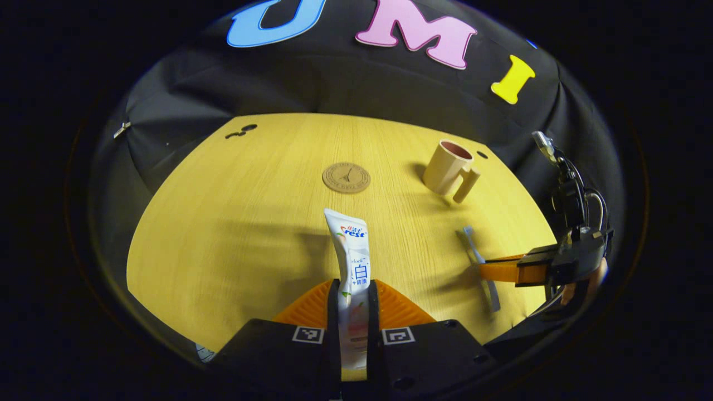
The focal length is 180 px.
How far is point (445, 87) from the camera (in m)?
0.40
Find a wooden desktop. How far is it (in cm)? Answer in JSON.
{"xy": [239, 223], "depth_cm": 22.7}
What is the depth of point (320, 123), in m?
0.47
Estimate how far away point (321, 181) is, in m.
0.31
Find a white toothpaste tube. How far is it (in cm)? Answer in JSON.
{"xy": [350, 248], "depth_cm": 13.8}
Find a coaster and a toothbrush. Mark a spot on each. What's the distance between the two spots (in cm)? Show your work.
Coaster: at (346, 177), depth ≈ 32.1 cm
Toothbrush: at (493, 296), depth ≈ 18.2 cm
Offset in the image plane ≈ 32.2 cm
Depth offset = 32.1 − 18.2 = 13.9 cm
Total distance = √(offset in the image plane² + depth offset²) = √(32.2² + 13.9²) = 35.1 cm
